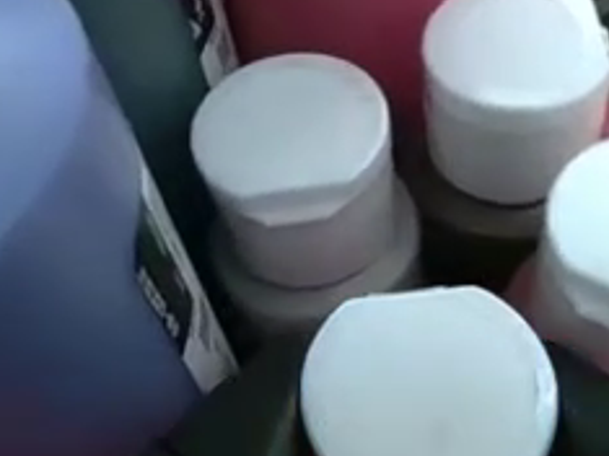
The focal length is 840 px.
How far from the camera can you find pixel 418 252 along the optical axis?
12.8 cm

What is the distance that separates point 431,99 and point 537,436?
55mm

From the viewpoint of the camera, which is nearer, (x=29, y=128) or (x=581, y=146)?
(x=29, y=128)

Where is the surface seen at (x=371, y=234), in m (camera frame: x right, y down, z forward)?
(0.009, 0.001, 0.116)

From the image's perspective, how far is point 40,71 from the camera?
0.072 metres

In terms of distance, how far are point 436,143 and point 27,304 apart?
0.236 feet

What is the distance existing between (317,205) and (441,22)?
0.034 metres

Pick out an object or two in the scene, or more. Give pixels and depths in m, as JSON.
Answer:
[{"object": "white cap", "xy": [428, 402], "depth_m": 0.083}]

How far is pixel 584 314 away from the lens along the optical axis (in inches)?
3.51

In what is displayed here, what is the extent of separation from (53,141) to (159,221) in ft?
0.070

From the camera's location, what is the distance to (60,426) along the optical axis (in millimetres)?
81

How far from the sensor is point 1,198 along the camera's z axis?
0.215ft

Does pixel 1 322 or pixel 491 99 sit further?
pixel 491 99

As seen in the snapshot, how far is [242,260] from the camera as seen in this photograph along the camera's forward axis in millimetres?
120

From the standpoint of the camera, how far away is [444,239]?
0.426ft

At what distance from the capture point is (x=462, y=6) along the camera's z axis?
4.73 inches

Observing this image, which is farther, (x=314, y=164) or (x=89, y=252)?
(x=314, y=164)

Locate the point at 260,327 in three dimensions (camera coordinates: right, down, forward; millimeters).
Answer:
(-6, 14, 121)
